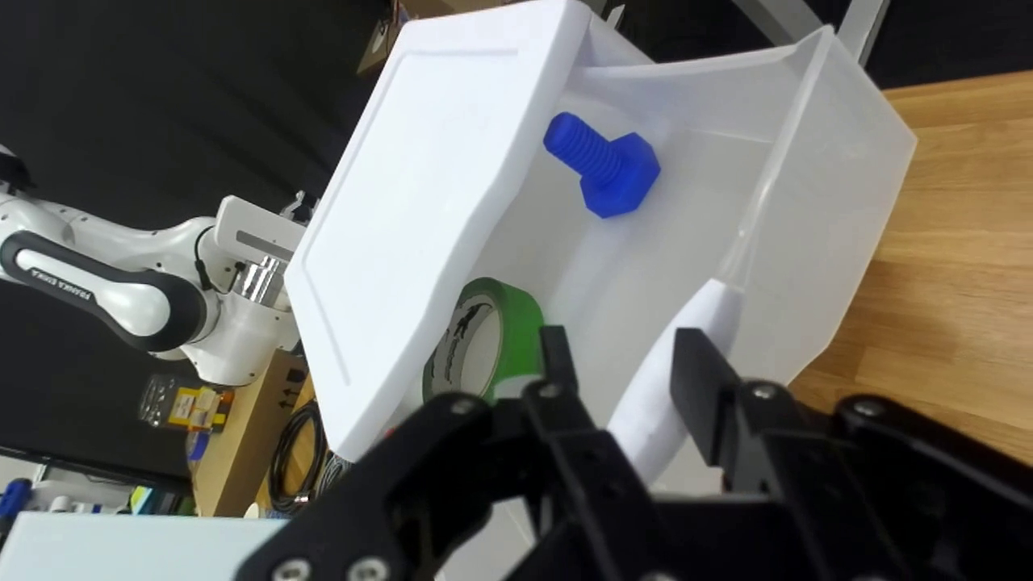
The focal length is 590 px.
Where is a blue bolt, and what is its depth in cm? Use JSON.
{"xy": [615, 164], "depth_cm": 33.8}
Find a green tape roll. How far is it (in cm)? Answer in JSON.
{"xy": [489, 297], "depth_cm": 37.9}
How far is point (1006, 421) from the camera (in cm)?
35.2
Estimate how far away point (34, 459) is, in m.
1.824
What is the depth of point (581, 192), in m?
0.354
